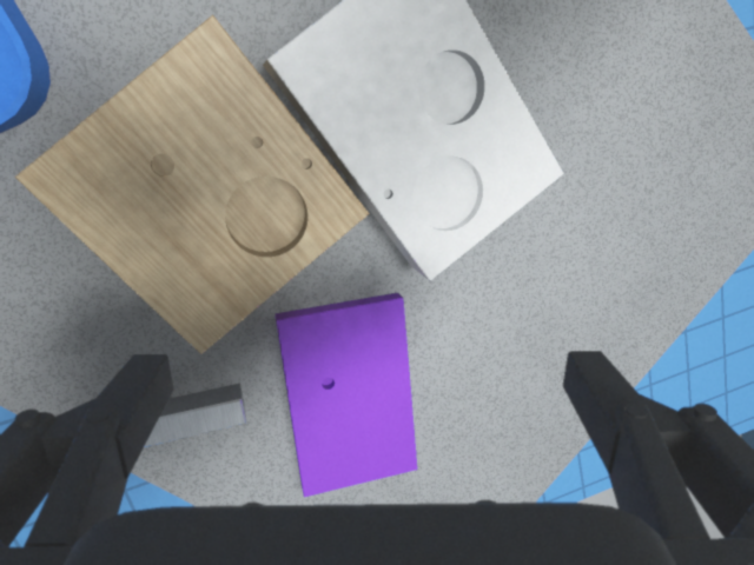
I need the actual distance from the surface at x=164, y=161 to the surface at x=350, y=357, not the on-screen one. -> 0.13 m
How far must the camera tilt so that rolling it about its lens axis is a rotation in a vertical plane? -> 68 deg
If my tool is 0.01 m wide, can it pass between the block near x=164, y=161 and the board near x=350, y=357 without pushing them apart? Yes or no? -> yes
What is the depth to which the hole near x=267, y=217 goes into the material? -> 0.01 m
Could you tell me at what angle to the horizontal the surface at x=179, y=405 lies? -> 90 deg
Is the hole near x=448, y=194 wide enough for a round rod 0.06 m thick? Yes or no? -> no
